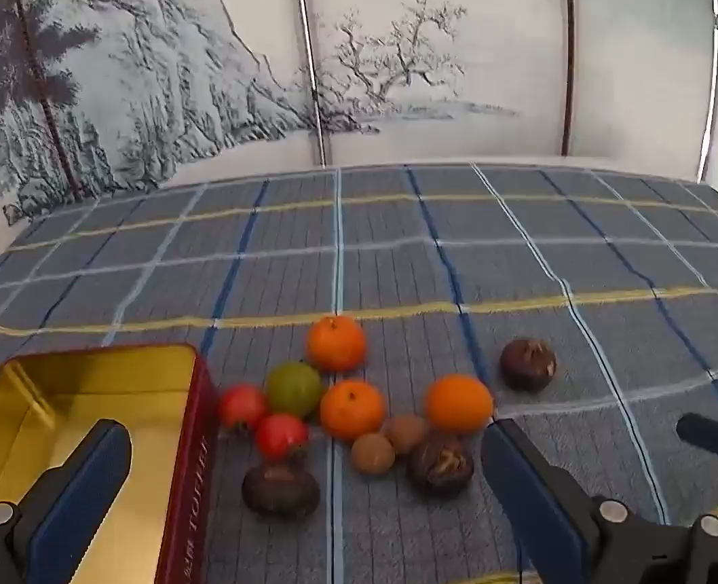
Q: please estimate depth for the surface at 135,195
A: 0.614 metres.
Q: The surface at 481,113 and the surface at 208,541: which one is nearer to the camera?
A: The surface at 208,541.
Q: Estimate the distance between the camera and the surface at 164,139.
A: 0.667 metres.
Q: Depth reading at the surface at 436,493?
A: 0.206 metres.
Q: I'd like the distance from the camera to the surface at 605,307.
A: 0.333 metres.
